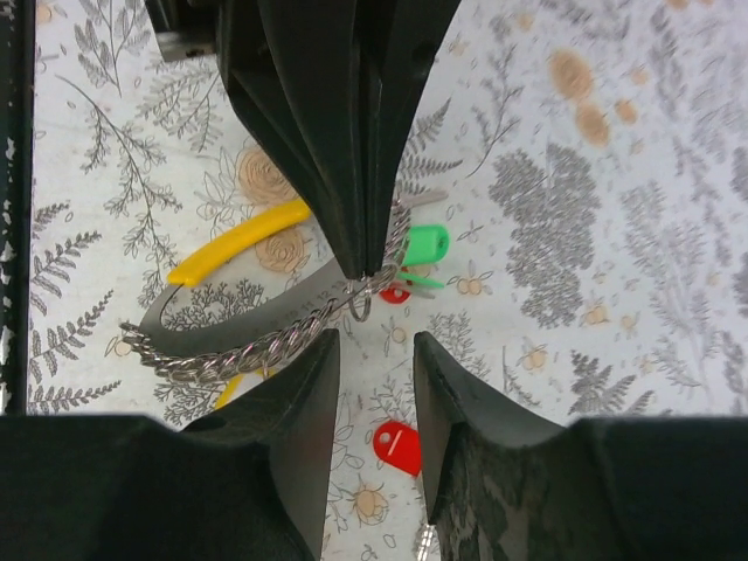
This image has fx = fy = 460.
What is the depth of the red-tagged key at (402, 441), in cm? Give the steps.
Real span ≈ 2.1 cm
Edges: (391, 464), (409, 427)
Span in pixels = √((409 − 391)² + (464 − 427)²) = 41 px
Distance from the camera = focal length × real span ÷ span in pixels = 460 × 2.1 ÷ 41 = 23.6 cm
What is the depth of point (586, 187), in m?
0.32
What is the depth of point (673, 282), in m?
0.33
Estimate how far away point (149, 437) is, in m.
0.03
